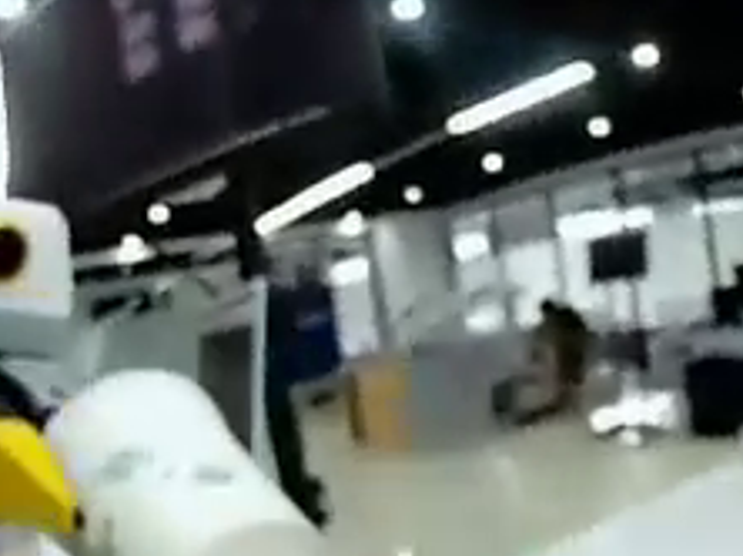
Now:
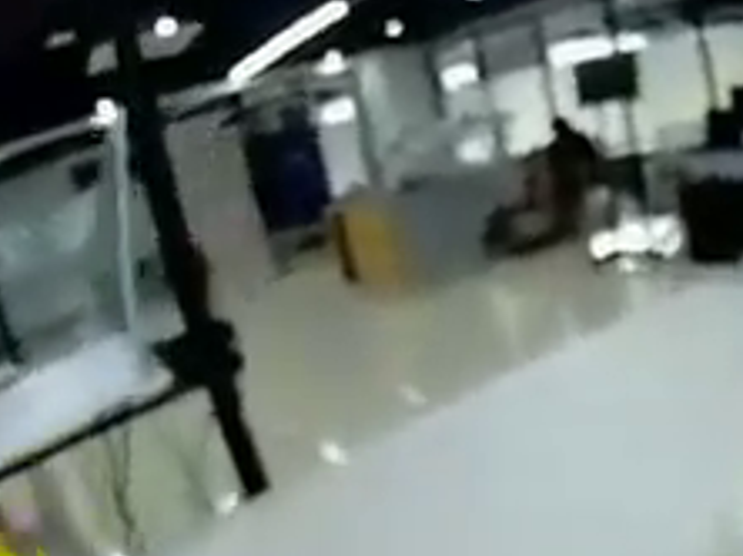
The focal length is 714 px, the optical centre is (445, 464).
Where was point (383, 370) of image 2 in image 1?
[388, 529]
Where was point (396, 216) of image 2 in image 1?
[407, 380]
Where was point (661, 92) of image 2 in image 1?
[665, 268]
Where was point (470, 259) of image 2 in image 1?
[476, 426]
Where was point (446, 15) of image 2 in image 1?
[465, 184]
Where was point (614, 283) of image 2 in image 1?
[615, 454]
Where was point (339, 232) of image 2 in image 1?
[351, 393]
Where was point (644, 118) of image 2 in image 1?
[648, 294]
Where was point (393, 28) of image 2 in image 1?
[412, 194]
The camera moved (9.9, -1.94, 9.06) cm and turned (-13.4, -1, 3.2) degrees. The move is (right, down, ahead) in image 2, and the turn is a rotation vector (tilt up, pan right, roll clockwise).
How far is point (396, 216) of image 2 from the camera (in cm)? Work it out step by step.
Match in image 1: (407, 380)
Lens distortion: too large to triangulate
Estimated depth ~ 506.0 cm
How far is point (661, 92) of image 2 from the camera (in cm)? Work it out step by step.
Match in image 1: (665, 268)
Lens distortion: too large to triangulate
Estimated depth ~ 532.5 cm
